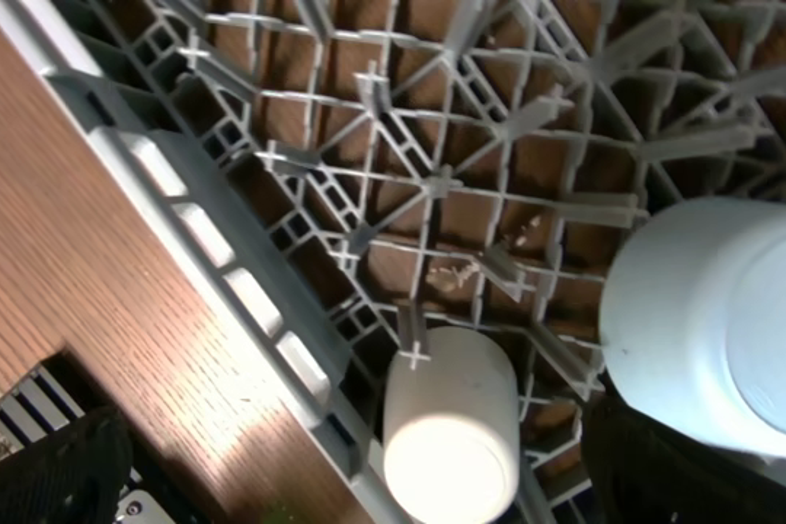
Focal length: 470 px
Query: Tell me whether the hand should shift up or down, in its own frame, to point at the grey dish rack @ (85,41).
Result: up
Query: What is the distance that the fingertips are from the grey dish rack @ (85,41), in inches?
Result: 9.7
